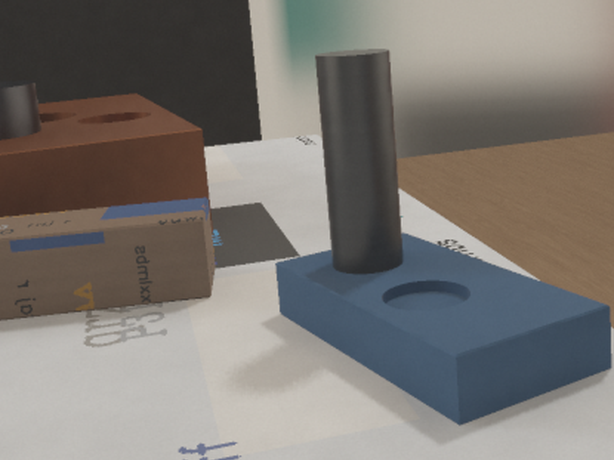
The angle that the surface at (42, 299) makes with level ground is 90°.
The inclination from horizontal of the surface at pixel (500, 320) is 0°.
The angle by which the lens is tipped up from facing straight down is 75°.
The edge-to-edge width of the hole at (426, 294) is 0.9 inches.
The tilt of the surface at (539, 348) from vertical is 0°.
